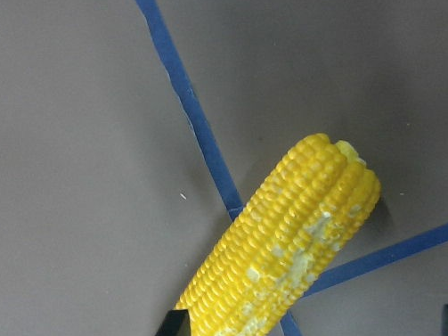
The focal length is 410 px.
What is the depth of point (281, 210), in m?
0.193
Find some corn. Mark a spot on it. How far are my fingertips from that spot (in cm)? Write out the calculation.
Where the fingertips would meet: pixel (313, 316), depth ≈ 16.0 cm
Corn: pixel (319, 193), depth ≈ 18.8 cm
Forward = object depth − fingertip depth = 18.8 − 16.0 = 2.8 cm
Right of the fingertips ≈ 0.5 cm
Down from the fingertips ≈ -4.6 cm
Distance = √(forward² + right² + down²) = √(2.8² + 0.5² + (-4.6)²) = 5.4 cm
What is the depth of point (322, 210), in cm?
18.9
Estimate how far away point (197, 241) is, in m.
0.241
